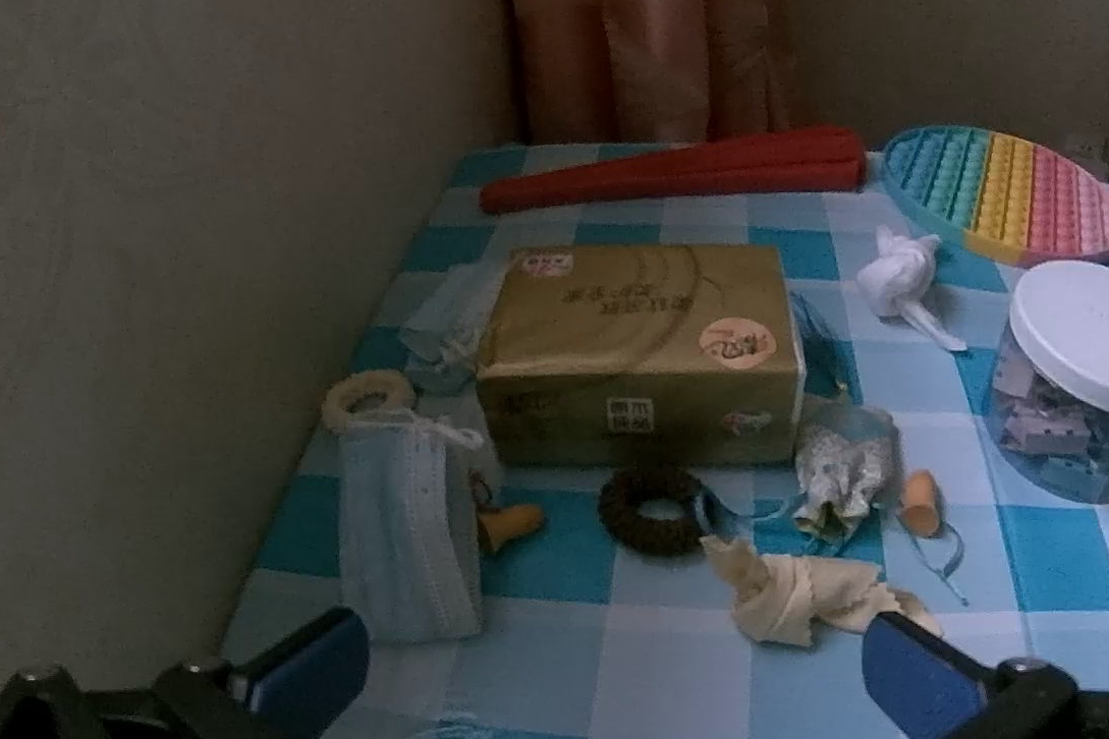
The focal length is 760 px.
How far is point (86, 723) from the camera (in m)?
0.072
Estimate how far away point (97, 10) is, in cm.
18.9
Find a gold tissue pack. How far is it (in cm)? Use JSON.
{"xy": [642, 352], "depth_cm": 31.0}
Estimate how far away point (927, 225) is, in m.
0.481
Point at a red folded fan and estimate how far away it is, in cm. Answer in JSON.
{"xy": [677, 179], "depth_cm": 51.8}
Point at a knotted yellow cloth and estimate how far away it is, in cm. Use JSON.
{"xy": [794, 588], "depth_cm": 27.3}
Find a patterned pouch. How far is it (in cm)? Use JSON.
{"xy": [845, 464], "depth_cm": 31.2}
